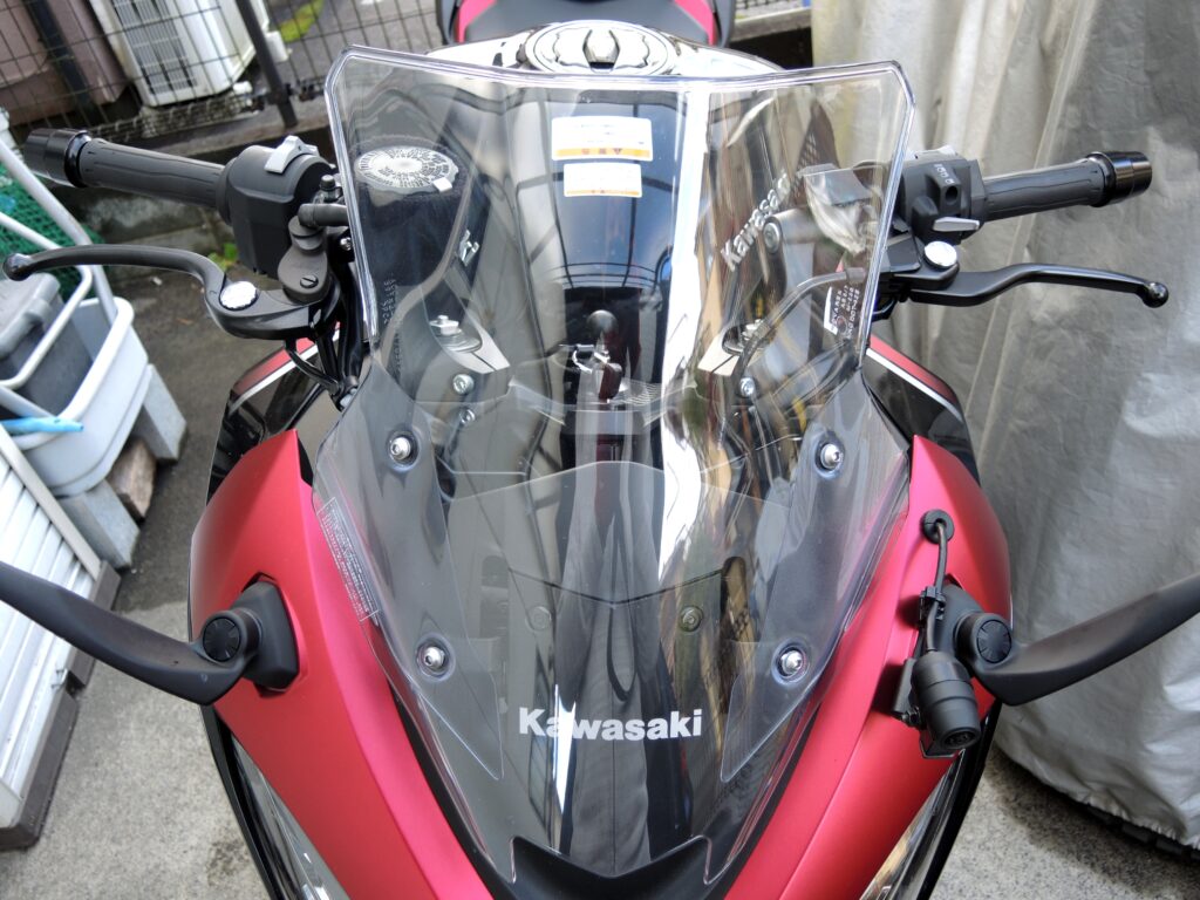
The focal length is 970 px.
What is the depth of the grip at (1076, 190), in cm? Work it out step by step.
Opposite edges: (982, 207), (1151, 167)
Physical size ≈ 12.7 cm
Apparent size = √((1151 - 982)² + (207 - 167)²) = 174 px
Distance from the camera = focal length × physical size / apparent size = 970 × 12.7 / 174 = 70.8 cm
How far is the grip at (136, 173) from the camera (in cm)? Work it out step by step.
Opposite edges: (24, 149), (221, 183)
Physical size ≈ 14.6 cm
Apparent size = √((221 - 24)² + (183 - 149)²) = 200 px
Distance from the camera = focal length × physical size / apparent size = 970 × 14.6 / 200 = 70.8 cm
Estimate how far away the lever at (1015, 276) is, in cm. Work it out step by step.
Opposite edges: (909, 290), (1168, 292)
Physical size ≈ 17.7 cm
Apparent size = √((1168 - 909)² + (292 - 290)²) = 259 px
Distance from the camera = focal length × physical size / apparent size = 970 × 17.7 / 259 = 66.3 cm
